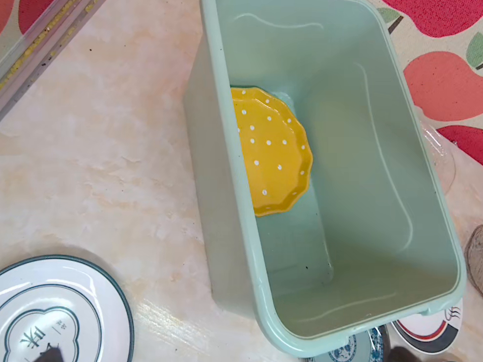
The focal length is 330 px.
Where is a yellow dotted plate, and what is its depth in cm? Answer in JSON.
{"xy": [272, 151], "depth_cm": 52.6}
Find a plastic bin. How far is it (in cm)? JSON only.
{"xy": [426, 212], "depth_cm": 39.4}
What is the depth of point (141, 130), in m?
0.473
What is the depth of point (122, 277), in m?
0.409
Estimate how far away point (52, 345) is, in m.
0.359
